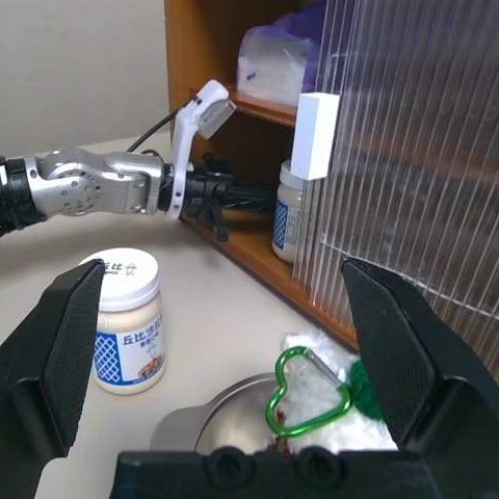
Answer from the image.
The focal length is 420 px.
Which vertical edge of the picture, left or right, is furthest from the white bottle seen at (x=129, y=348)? Right.
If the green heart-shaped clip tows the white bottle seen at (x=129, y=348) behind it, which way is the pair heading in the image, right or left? Right.
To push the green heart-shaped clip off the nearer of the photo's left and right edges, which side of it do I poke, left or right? Left.
